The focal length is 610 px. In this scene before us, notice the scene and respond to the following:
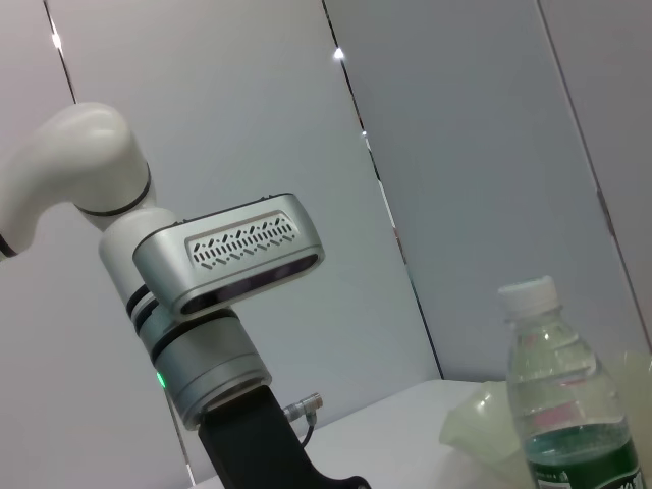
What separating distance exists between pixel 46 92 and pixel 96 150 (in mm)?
481

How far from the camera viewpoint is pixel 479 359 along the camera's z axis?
88.5 cm

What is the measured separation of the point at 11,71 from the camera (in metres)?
0.816

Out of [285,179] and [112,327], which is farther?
[285,179]

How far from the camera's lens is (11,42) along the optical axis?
0.822 m

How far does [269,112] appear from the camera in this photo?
94.1cm

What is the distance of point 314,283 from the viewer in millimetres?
931

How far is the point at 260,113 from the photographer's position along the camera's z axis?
0.936m

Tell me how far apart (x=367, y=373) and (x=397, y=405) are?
0.082m

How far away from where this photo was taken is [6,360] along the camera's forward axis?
0.764 m

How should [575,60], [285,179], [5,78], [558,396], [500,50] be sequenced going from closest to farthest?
[558,396] → [575,60] → [500,50] → [5,78] → [285,179]

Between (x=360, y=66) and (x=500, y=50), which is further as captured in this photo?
(x=360, y=66)

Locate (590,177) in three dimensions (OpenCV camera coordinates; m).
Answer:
(0.260, -0.069, 0.628)

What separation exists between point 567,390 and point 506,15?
464 mm

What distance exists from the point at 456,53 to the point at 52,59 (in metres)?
0.535

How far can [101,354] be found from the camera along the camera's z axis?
0.807 meters

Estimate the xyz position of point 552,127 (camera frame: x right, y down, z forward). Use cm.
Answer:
(23.1, -12.4, 65.4)

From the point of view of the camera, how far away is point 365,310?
0.955m

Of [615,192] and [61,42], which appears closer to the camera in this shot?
[615,192]

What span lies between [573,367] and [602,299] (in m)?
0.347

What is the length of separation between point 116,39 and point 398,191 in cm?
46.1

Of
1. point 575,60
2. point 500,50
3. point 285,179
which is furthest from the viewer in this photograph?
point 285,179

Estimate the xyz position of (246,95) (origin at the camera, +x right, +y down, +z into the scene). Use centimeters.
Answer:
(-13.1, -22.7, 93.1)
